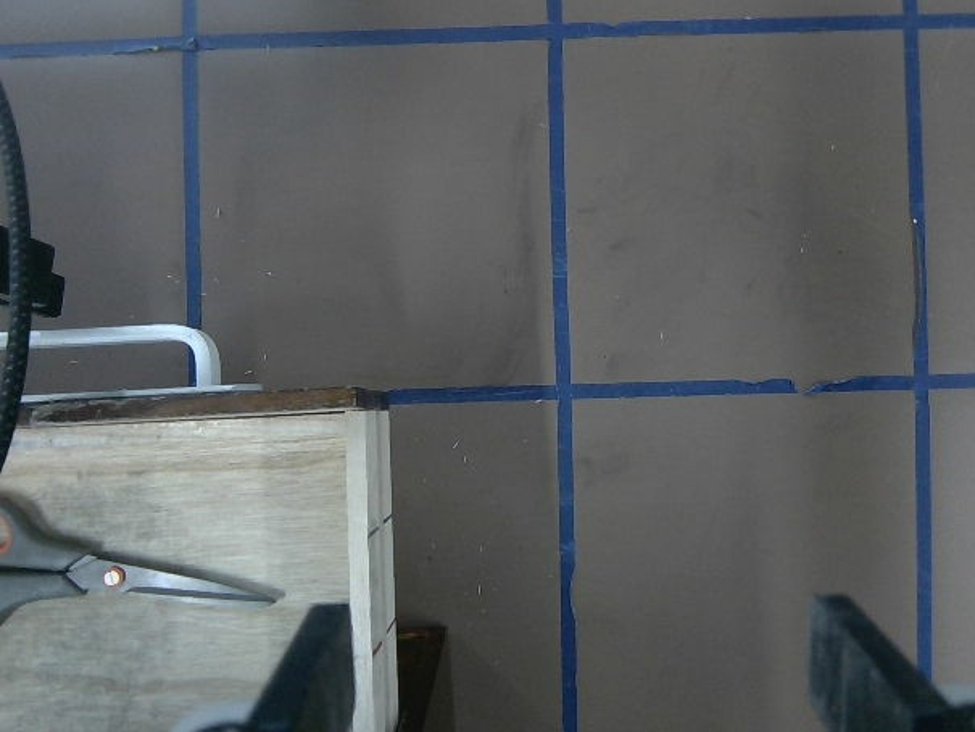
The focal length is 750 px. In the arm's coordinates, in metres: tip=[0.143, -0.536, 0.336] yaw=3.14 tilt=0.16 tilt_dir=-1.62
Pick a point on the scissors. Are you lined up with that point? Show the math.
Scissors: pixel (44, 566)
Spot straight below the gripper: (539, 460)
Gap right in the picture ≈ -0.246 m
Gap up in the picture ≈ -0.033 m
Picture right, in the arm's axes = (cos(yaw), sin(yaw)) = (cos(3.14), sin(3.14)) = (-1.000, 0.002)
Picture up, in the arm's axes = (-sin(yaw), cos(yaw)) = (-0.002, -1.000)
Move = gap right * picture right + gap up * picture up = -0.246 * (-1.000, 0.002) + (-0.033) * (-0.002, -1.000) = (0.246, 0.033) m
New position = tip + move = (0.143, -0.536) + (0.246, 0.033) = (0.389, -0.503) m
Length of the move = sqrt(0.246^2 + 0.033^2) = 0.248 m
Lined up (within 0.02 m)? 0.248 >= 0.02, so no
